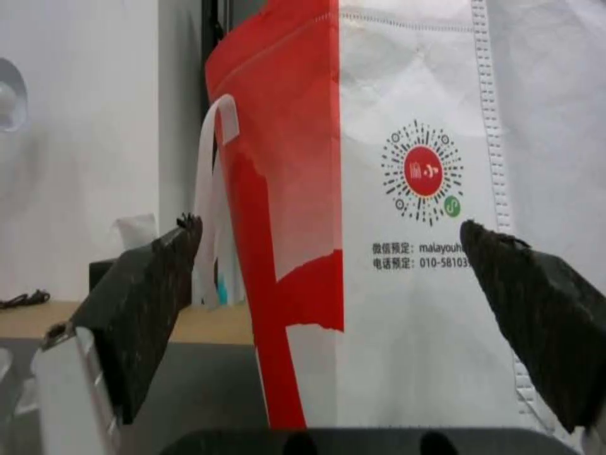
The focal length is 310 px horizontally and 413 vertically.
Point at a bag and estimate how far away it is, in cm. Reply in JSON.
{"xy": [358, 128], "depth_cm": 17.7}
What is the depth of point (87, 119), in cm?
85.7
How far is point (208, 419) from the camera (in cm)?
36.1
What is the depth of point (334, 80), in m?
0.18
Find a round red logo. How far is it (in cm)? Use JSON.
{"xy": [423, 174], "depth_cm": 17.3}
